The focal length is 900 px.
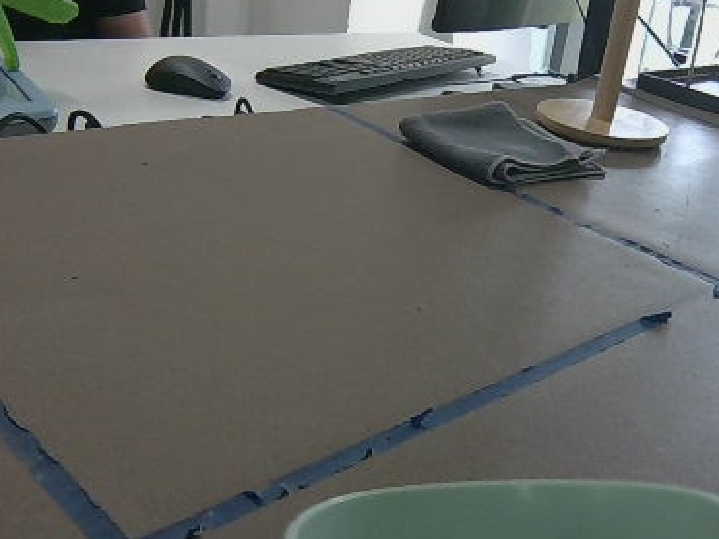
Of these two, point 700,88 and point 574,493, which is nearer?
point 574,493

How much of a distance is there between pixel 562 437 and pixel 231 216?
0.869 ft

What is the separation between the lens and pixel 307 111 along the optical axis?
789mm

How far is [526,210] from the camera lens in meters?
0.623

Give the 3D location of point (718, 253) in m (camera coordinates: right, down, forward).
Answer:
(0.242, -0.011, 0.590)

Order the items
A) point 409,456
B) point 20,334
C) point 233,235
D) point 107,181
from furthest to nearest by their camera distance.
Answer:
point 107,181
point 233,235
point 20,334
point 409,456

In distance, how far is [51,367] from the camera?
0.385m

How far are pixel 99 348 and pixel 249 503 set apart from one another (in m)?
0.120

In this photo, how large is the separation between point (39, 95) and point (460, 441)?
2.497 ft

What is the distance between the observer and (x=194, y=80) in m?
1.169

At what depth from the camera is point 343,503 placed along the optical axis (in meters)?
0.163

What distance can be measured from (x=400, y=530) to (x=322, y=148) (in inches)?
21.65

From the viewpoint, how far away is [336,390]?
1.276 ft

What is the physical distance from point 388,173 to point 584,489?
50.7 cm

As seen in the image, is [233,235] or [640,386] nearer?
[640,386]

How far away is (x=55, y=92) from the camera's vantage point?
1.124 metres

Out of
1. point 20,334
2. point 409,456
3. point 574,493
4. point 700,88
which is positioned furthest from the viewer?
point 700,88

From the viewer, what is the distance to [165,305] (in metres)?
0.444

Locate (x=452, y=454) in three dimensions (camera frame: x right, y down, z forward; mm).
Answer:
(37, 73, 355)

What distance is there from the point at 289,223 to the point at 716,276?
270 mm

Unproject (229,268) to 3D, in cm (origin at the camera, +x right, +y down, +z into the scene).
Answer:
(-6.8, -0.1, 48.7)

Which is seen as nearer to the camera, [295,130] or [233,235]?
[233,235]

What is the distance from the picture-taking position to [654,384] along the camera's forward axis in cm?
42.0
